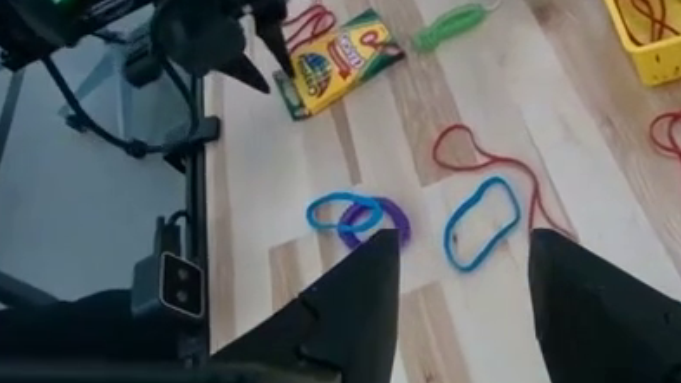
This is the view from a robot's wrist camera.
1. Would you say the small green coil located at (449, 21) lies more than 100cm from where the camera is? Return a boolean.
False
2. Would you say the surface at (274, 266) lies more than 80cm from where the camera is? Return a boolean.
False
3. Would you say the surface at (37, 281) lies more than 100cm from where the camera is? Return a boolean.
True
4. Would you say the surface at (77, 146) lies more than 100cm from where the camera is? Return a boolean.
True
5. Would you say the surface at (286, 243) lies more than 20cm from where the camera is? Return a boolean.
True
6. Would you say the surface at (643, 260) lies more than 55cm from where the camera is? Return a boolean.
False
